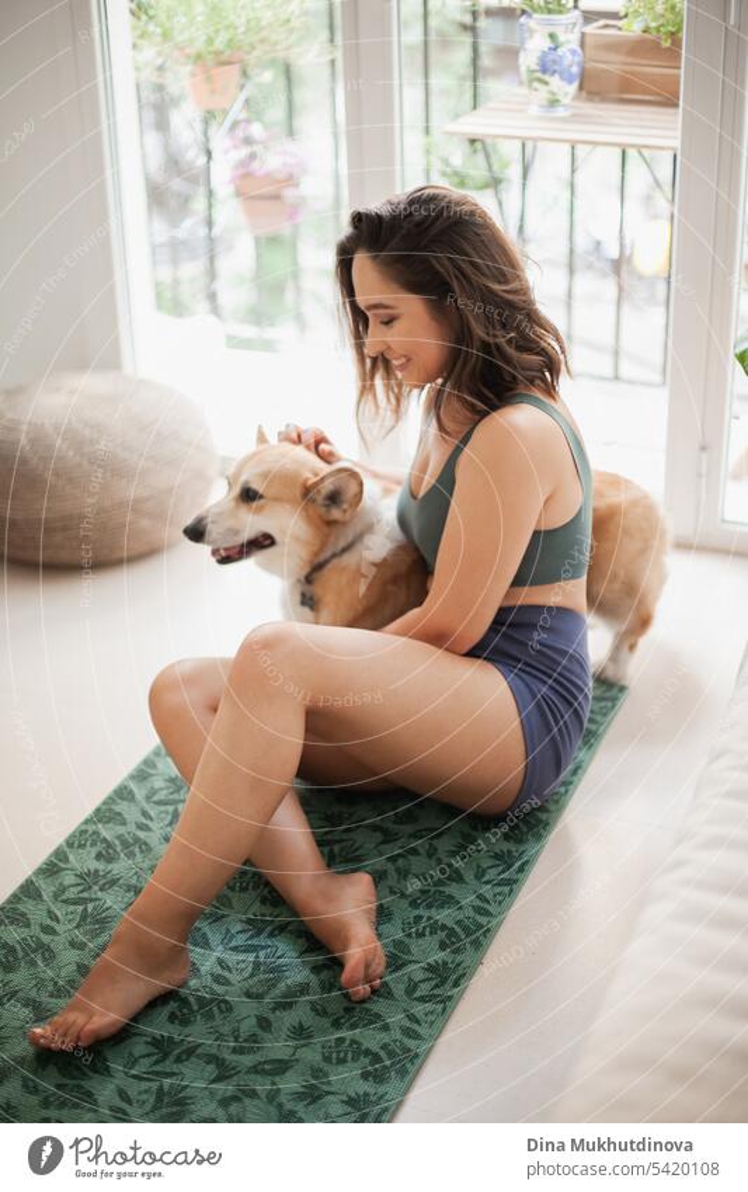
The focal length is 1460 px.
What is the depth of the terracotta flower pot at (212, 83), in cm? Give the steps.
Edges: (189, 86), (241, 86)
True span ≈ 12.2 cm
Apparent span = 241 − 189 = 52 px
Depth = focal length × true span / apparent span = 1460 × 12.2 / 52 = 342.5 cm
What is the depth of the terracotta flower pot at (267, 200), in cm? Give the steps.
Edges: (236, 197), (299, 197)
True span ≈ 15.1 cm
Apparent span = 299 − 236 = 63 px
Depth = focal length × true span / apparent span = 1460 × 15.1 / 63 = 349.9 cm
